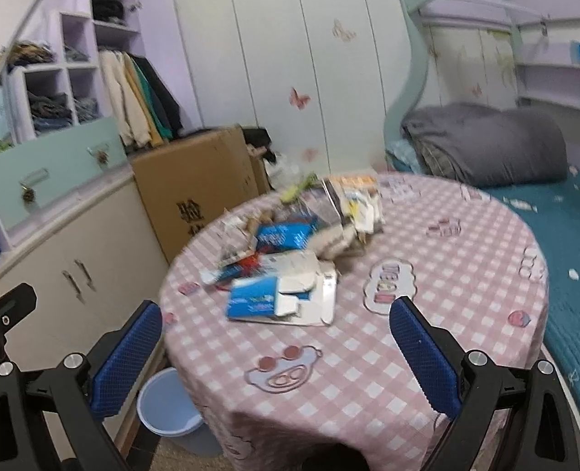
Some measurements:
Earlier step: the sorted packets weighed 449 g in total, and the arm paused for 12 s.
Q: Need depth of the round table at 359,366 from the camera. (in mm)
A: 215 mm.
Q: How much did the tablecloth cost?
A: Can't tell from a photo.
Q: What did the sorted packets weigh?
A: 449 g
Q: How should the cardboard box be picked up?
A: Gently, supporting it from both sides.
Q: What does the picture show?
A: A table with a patterned cloth holds a pile of packets and wrappers, with a cardboard box, cabinets and shelves of clothes behind it and blue gripper fingers in front.
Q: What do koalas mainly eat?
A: Eucalyptus leaves
